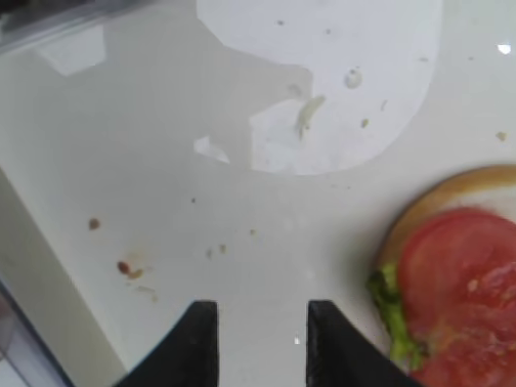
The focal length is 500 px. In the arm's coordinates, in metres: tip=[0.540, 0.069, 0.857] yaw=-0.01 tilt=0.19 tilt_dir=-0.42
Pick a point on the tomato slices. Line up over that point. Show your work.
Tomato slices: pixel (474, 301)
Where the gripper would land: (228, 218)
Error right in the picture ≈ 0.085 m
Error up in the picture ≈ -0.028 m
Picture right, in the arm's axes = (cos(yaw), sin(yaw)) = (cos(-0.01), sin(-0.01)) = (1.000, -0.010)
Picture up, in the arm's axes = (-sin(yaw), cos(yaw)) = (0.010, 1.000)
Move = error right × picture right + error up × picture up = 0.085 × (1.000, -0.010) + (-0.028) × (0.010, 1.000) = (0.085, -0.029) m
New position = tip + move = (0.540, 0.069) + (0.085, -0.029) = (0.625, 0.040) m
Distance to move = √(0.085² + (-0.029)²) = 0.090 m
Lined up before moving (within 0.02 m)? 0.090 ≥ 0.02, so no
